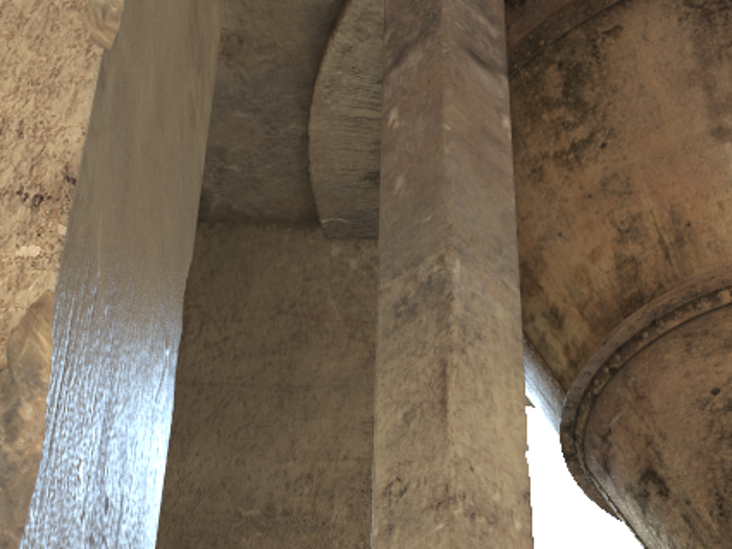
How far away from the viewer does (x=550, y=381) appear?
6123 millimetres

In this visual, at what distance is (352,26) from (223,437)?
72.5 inches

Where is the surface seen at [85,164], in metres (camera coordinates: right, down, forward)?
(-0.49, -0.19, 2.70)

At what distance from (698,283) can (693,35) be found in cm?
95

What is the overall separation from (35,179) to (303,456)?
401 cm

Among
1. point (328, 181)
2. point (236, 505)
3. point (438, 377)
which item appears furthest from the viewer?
point (328, 181)

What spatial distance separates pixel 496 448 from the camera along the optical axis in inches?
161

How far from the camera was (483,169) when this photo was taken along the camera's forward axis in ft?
15.8

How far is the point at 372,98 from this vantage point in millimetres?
6698

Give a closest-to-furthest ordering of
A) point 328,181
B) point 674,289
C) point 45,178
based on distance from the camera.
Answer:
point 45,178
point 674,289
point 328,181

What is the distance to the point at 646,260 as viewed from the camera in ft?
18.3

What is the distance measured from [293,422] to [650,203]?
194cm

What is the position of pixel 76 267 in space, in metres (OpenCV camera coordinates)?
(-0.49, -0.01, 2.62)

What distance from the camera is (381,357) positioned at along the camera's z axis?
4.42 meters

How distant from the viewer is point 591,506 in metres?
23.1

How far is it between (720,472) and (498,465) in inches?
60.6

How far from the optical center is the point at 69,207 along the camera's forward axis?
2.59 meters

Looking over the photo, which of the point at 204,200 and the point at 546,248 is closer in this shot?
the point at 546,248

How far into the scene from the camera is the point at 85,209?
8.84 ft

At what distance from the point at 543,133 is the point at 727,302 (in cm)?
107

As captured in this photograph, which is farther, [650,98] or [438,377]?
[650,98]

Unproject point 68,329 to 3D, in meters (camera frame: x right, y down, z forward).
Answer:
(-0.49, 0.09, 2.56)
